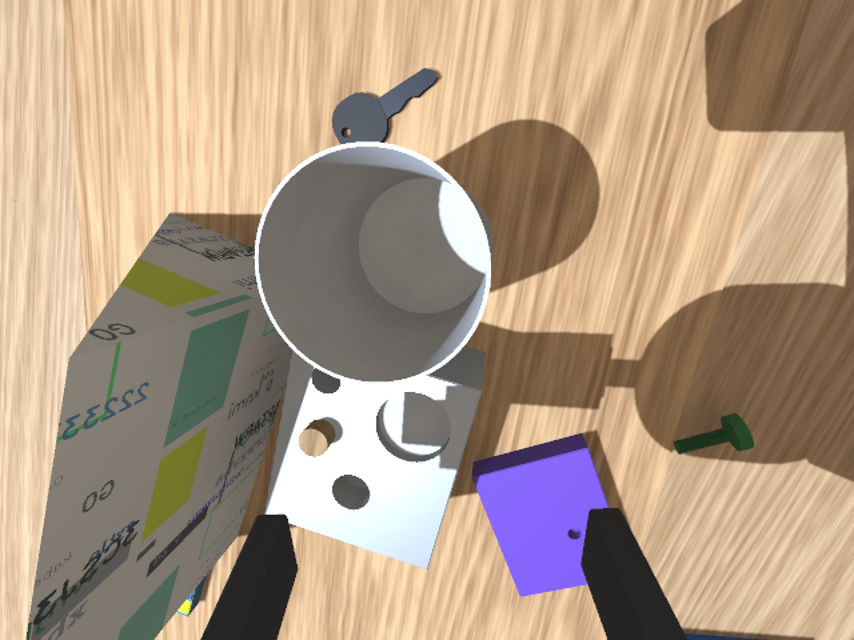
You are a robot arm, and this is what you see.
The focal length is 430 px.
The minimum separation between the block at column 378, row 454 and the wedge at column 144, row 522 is 13 mm.
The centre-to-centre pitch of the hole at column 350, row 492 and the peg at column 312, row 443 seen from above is 27 mm.
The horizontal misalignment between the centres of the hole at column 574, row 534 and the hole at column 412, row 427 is 91 mm.
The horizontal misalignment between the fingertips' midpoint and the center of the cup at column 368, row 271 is 72 mm.
